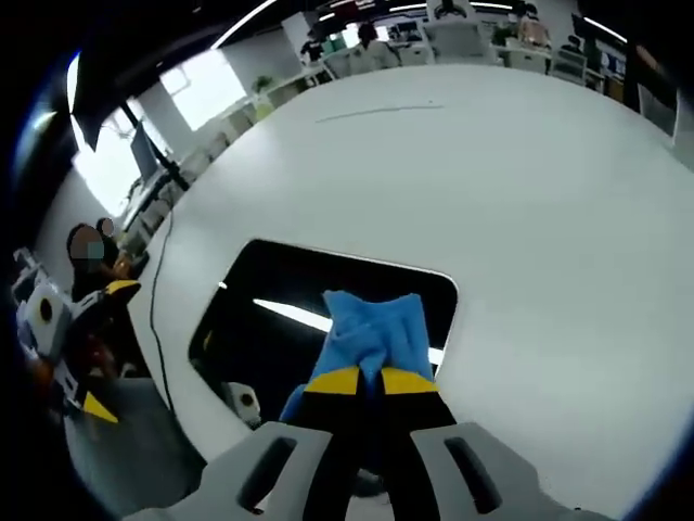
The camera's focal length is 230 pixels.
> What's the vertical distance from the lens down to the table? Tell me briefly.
The camera is 147 millimeters above the table.
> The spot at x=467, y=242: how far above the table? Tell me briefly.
Relative to the table, the height of the spot at x=467, y=242 is 0 millimeters.
